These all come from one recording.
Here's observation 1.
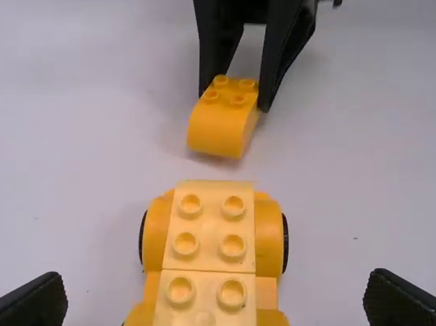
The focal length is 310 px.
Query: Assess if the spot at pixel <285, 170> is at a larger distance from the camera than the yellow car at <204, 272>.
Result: yes
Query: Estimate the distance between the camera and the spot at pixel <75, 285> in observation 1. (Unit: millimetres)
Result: Seen from the camera, the spot at pixel <75, 285> in observation 1 lies at a depth of 136 mm.
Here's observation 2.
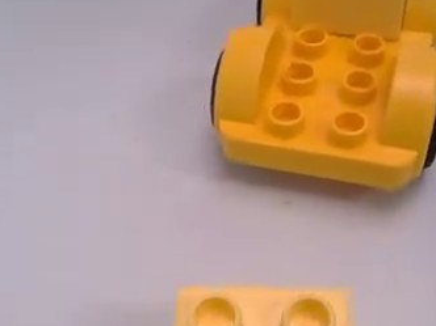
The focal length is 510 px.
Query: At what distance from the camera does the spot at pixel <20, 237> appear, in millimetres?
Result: The camera is separated from the spot at pixel <20, 237> by 144 mm.
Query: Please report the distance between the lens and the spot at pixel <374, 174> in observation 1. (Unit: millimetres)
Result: The spot at pixel <374, 174> in observation 1 is at a depth of 176 mm.
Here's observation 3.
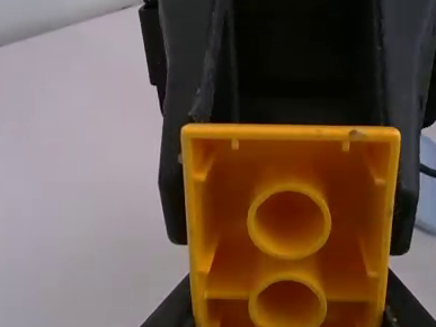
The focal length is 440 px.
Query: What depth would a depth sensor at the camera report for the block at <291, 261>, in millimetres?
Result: The scene depth at the block at <291, 261> is 79 mm.
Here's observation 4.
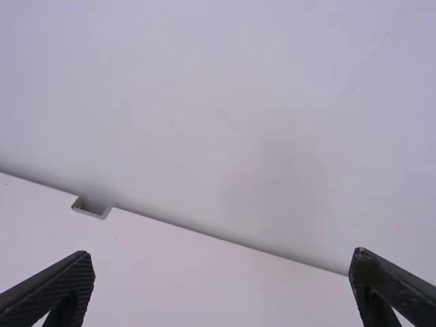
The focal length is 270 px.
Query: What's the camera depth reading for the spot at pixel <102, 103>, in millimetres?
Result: The camera's distance to the spot at pixel <102, 103> comes out to 385 mm.
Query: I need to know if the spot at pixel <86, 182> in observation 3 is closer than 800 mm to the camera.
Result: yes
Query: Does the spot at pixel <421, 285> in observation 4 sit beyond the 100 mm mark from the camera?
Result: no
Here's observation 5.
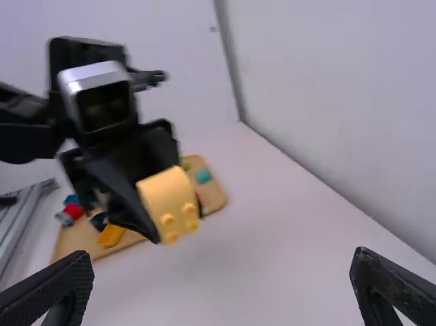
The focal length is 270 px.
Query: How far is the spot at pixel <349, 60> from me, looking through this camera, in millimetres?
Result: The z-distance from the camera to the spot at pixel <349, 60> is 412 mm.
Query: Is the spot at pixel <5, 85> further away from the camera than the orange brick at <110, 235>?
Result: no
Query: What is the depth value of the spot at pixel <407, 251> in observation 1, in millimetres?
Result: The estimated depth of the spot at pixel <407, 251> in observation 1 from the camera is 145 mm.
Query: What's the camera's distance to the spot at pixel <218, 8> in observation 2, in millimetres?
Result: The spot at pixel <218, 8> in observation 2 sits 206 mm from the camera.
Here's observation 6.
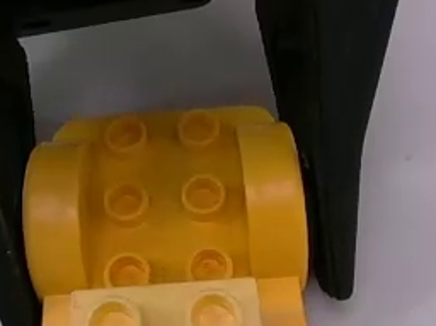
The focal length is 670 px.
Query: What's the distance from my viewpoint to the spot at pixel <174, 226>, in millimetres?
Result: In camera coordinates, the spot at pixel <174, 226> has a depth of 127 mm.
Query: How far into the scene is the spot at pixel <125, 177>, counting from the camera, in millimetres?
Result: The range from the camera to the spot at pixel <125, 177> is 131 mm.
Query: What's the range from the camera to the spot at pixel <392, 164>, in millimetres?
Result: From the viewpoint of this photo, the spot at pixel <392, 164> is 164 mm away.
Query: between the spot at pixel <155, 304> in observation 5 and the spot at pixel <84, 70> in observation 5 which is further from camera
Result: Comparing the spot at pixel <84, 70> in observation 5 and the spot at pixel <155, 304> in observation 5, the more distant object is the spot at pixel <155, 304> in observation 5.
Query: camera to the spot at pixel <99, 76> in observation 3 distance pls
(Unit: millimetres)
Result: The distance between the lens and the spot at pixel <99, 76> in observation 3 is 534 mm.
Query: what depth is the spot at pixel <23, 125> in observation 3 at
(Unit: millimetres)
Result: The distance between the lens and the spot at pixel <23, 125> in observation 3 is 426 mm.
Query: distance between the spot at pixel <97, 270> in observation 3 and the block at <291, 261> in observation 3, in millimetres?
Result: The estimated distance from the block at <291, 261> in observation 3 to the spot at pixel <97, 270> in observation 3 is 277 mm.
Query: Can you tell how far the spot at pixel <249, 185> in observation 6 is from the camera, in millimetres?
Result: The spot at pixel <249, 185> in observation 6 has a depth from the camera of 123 mm.
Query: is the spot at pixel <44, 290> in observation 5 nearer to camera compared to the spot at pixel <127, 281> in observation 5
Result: yes
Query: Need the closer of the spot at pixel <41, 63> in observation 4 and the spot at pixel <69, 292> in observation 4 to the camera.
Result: Comparing the spot at pixel <41, 63> in observation 4 and the spot at pixel <69, 292> in observation 4, the smaller distance from the camera belongs to the spot at pixel <69, 292> in observation 4.
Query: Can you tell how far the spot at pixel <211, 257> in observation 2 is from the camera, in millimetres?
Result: Along the camera's viewing axis, the spot at pixel <211, 257> in observation 2 is 133 mm out.
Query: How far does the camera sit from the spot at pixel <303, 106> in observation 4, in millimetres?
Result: The spot at pixel <303, 106> in observation 4 appears at a camera distance of 330 mm.
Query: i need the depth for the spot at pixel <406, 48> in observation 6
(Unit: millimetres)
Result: Looking through the camera, the spot at pixel <406, 48> in observation 6 is about 180 mm away.
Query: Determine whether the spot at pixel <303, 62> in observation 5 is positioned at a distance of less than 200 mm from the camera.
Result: no
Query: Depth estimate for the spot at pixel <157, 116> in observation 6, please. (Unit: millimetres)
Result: The photo places the spot at pixel <157, 116> in observation 6 at a depth of 136 mm.
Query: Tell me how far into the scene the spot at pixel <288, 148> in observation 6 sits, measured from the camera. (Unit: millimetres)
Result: The spot at pixel <288, 148> in observation 6 appears at a camera distance of 126 mm.
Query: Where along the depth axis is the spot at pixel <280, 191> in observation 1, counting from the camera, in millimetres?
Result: The spot at pixel <280, 191> in observation 1 lies at roughly 169 mm from the camera.
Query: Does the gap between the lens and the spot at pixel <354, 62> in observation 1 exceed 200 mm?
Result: yes
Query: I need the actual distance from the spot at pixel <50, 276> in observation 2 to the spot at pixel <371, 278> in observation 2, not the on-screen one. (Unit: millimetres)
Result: The spot at pixel <50, 276> in observation 2 and the spot at pixel <371, 278> in observation 2 are 82 mm apart.
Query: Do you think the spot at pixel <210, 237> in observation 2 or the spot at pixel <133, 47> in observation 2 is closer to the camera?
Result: In the comparison between the spot at pixel <210, 237> in observation 2 and the spot at pixel <133, 47> in observation 2, the closer to the camera is the spot at pixel <210, 237> in observation 2.
